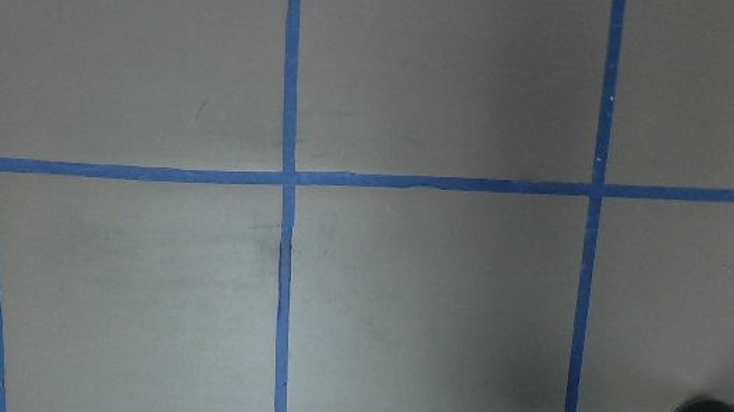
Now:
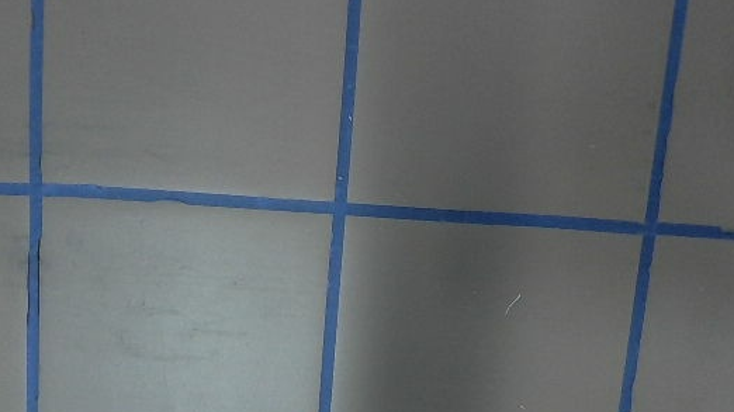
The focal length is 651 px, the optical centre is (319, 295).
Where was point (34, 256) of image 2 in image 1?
[285, 245]
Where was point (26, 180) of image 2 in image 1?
[279, 169]
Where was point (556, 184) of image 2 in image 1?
out of view
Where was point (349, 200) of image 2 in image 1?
[607, 181]
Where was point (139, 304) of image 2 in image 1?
[390, 290]
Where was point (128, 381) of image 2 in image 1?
[376, 366]
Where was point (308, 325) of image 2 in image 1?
[559, 307]
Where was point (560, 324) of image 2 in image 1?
out of view
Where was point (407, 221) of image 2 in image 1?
[664, 201]
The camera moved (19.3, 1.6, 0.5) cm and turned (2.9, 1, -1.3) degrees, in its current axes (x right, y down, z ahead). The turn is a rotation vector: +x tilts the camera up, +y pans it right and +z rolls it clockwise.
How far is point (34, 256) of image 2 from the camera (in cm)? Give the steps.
In image 1: (285, 245)
Lens distortion: small
With the camera's turn undone = (285, 245) rotated by (-2.9, -1, 1.3) degrees = (274, 277)
Parallax in x = 274 - 34 = 240 px
Pixels from centre = 274 - 319 = -45 px
Depth = (focal length * move right - pixels from centre * move ahead) / parallax = (651 * 19.3 - (-45) * 0.5) / 240 = (12564.3 - (-22.5)) / 240 = 12586.8 / 240 = 52.4 cm
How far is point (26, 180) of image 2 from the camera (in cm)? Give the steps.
In image 1: (279, 169)
Lens distortion: small
With the camera's turn undone = (279, 169) rotated by (-2.9, -1, 1.3) degrees = (270, 202)
Parallax in x = 270 - 26 = 244 px
Pixels from centre = 270 - 319 = -49 px
Depth = (focal length * move right - pixels from centre * move ahead) / parallax = (651 * 19.3 - (-49) * 0.5) / 244 = (12564.3 - (-24.5)) / 244 = 12588.8 / 244 = 51.6 cm
